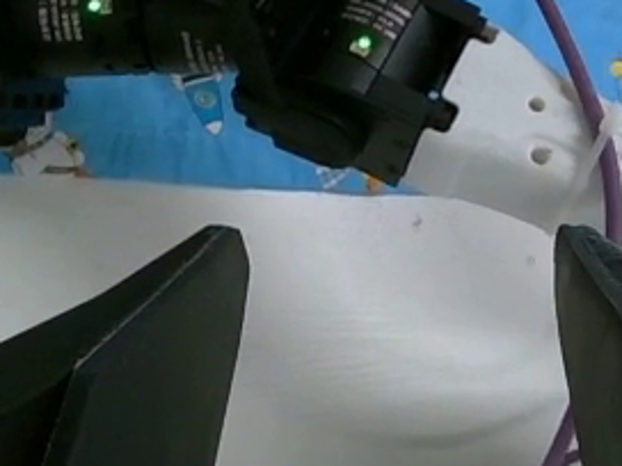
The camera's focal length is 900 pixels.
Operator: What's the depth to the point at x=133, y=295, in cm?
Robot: 11.4 centimeters
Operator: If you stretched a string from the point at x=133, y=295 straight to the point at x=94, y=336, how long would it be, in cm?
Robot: 1.4 centimeters
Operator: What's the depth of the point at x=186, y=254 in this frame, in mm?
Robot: 131 millimeters
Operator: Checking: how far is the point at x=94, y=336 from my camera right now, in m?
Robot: 0.100 meters
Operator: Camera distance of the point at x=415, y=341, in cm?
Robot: 54.1 centimeters
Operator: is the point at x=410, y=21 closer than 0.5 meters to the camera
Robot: Yep
